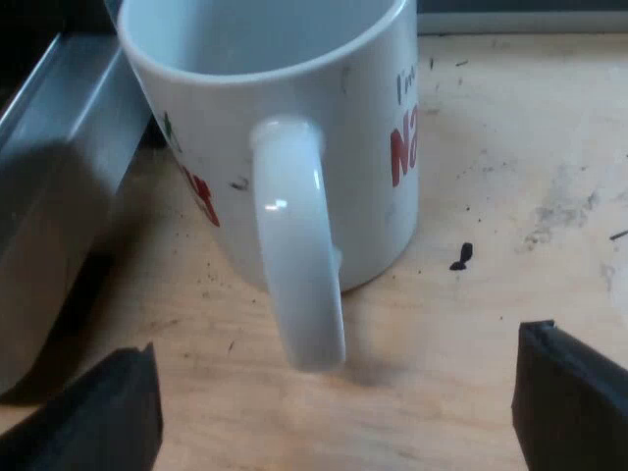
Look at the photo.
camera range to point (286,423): 19 cm
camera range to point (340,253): 19 cm
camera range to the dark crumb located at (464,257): 22 cm
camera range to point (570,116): 25 cm
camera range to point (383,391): 19 cm
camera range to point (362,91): 16 cm
